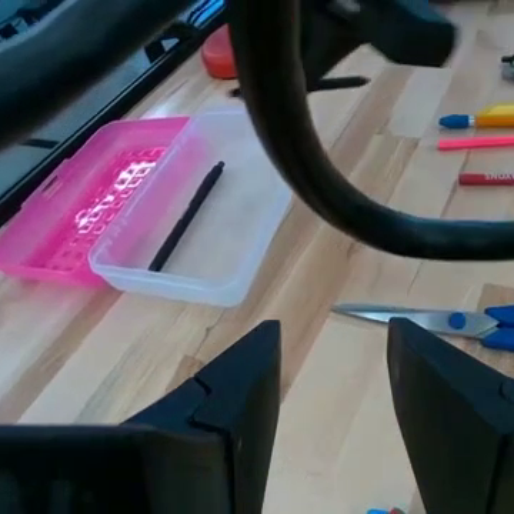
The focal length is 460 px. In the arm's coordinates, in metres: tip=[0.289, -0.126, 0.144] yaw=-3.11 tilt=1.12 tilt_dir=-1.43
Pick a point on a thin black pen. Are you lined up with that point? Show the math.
Thin black pen: at (187, 216)
Spot straight below the gripper: below the image
Error right in the image ≈ -0.141 m
Error up in the image ≈ 0.246 m
Image right, in the arm's axes = (cos(yaw), sin(yaw)) = (cos(-3.11), sin(-3.11)) = (-1.000, -0.032)
Image up, in the arm's axes = (-sin(yaw), cos(yaw)) = (0.032, -1.000)
Move = error right × image right + error up × image up = -0.141 × (-1.000, -0.032) + 0.246 × (0.032, -1.000) = (0.149, -0.241) m
New position = tip + move = (0.289, -0.126) + (0.149, -0.241) = (0.438, -0.367) m
Distance to move = √(0.149² + (-0.241)²) = 0.283 m
Lined up (within 0.02 m)? 0.283 ≥ 0.02, so no
